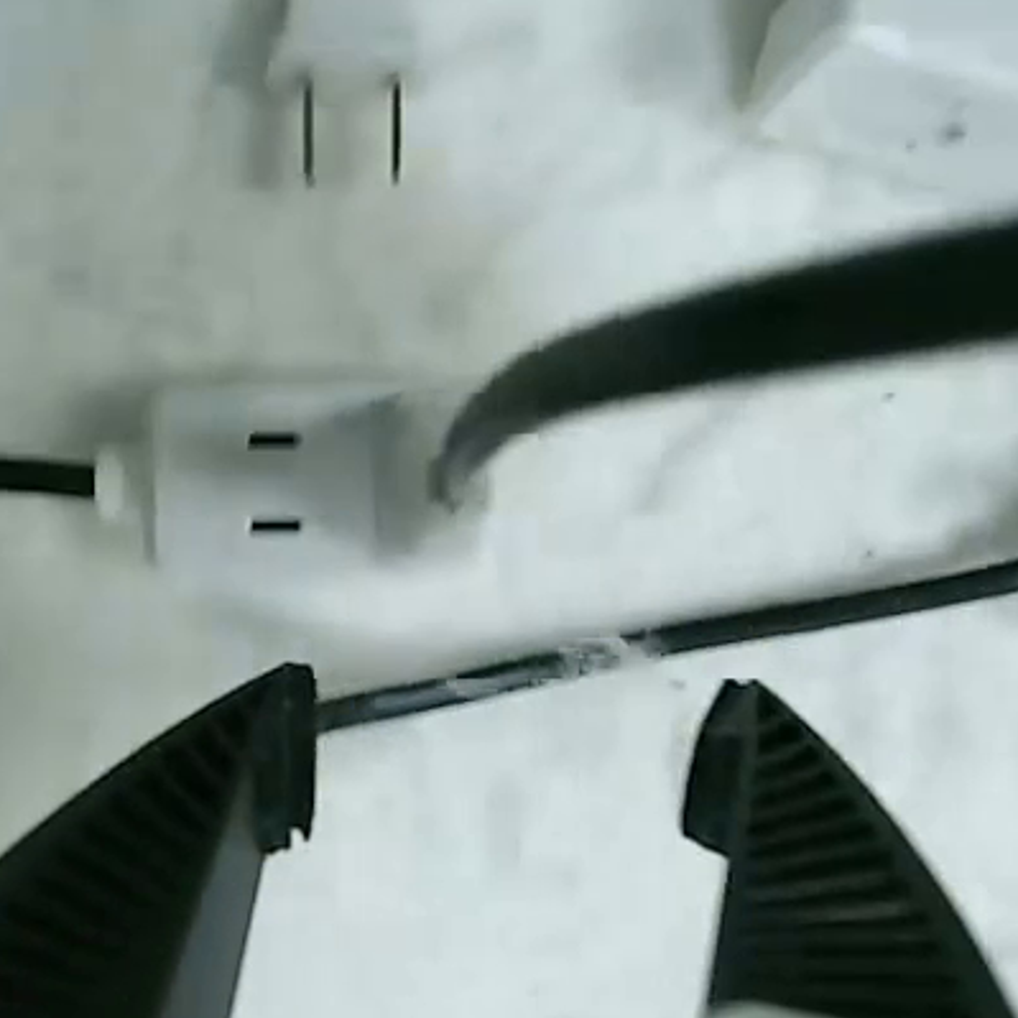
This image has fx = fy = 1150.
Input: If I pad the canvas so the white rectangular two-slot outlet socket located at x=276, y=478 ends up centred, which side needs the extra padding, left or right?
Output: Left.
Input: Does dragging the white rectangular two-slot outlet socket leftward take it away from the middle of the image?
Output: Yes.
